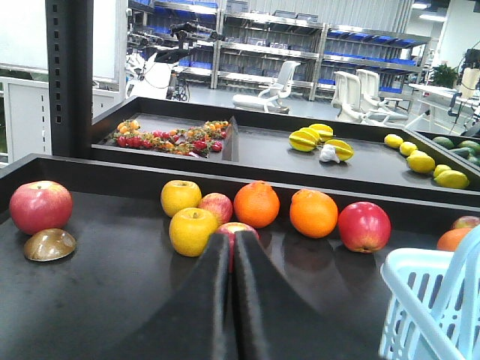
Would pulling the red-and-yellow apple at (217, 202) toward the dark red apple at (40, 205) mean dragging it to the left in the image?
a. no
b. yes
b. yes
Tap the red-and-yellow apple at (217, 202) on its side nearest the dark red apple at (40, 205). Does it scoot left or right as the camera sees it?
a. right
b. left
a. right
